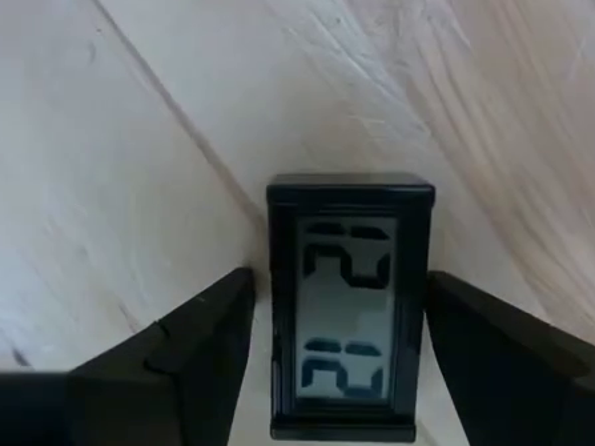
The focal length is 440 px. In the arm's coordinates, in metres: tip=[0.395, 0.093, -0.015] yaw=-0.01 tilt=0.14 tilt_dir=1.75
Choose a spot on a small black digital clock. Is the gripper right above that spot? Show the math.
Small black digital clock: at (352, 304)
Going straight down, the gripper lands at: (341, 288)
Offset right in the image ~ 0.002 m
Offset up in the image ~ 0.000 m
Image right, in the arm's axes = (cos(yaw), sin(yaw)) = (cos(-0.01), sin(-0.01)) = (1.000, -0.010)
Image up, in the arm's axes = (-sin(yaw), cos(yaw)) = (0.010, 1.000)
Move = offset right * image right + offset up * image up = 0.002 * (1.000, -0.010) + 0.000 * (0.010, 1.000) = (0.002, 0.000) m
New position = tip + move = (0.395, 0.093) + (0.002, 0.000) = (0.397, 0.093) m
Distance to move = sqrt(0.002**2 + 0.000**2) = 0.002 m
Lined up (within 0.02 m)? 0.002 < 0.02, so yes
